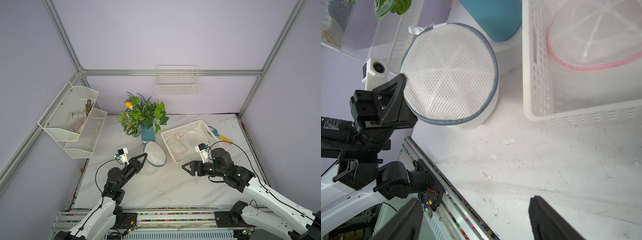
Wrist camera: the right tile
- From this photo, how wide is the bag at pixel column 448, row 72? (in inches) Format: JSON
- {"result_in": 6.4}
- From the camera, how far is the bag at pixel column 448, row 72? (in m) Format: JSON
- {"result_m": 0.222}
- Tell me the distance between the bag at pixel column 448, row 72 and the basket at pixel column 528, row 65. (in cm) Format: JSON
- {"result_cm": 12.1}
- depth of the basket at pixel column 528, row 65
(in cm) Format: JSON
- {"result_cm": 21.4}
